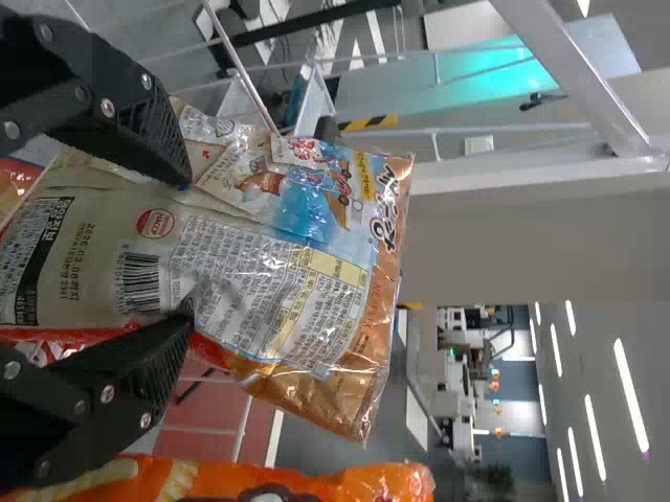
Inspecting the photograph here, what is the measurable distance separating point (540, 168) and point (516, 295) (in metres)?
1.928

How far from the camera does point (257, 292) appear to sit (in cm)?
15.6

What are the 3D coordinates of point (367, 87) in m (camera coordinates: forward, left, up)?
(2.302, -0.158, 0.905)

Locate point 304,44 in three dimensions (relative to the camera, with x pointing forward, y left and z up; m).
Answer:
(3.014, 0.261, 1.505)

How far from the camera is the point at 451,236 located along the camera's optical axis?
176.9 cm

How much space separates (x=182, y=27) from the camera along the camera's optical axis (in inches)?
69.32

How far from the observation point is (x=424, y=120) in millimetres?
1969

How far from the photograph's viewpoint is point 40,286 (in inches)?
6.29

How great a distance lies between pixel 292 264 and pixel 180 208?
0.166 ft

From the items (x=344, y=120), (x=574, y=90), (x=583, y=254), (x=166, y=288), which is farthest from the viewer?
(x=344, y=120)

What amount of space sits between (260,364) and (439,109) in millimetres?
1993

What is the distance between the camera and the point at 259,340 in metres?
0.156

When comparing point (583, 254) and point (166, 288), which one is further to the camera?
point (583, 254)

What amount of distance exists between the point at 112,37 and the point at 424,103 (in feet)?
4.401

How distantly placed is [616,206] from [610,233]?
14.9 centimetres

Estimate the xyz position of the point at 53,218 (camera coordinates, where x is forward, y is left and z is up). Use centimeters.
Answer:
(17.0, 11.9, 1.3)

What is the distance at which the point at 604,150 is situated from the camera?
0.235 meters

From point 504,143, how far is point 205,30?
142.8 cm

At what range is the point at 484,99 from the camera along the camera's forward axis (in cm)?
186.2

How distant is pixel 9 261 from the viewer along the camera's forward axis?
16.3 centimetres

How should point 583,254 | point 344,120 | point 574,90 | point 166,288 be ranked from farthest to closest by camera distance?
point 344,120
point 583,254
point 574,90
point 166,288

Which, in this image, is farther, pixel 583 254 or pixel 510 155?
pixel 583 254

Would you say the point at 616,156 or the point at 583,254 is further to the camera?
the point at 583,254
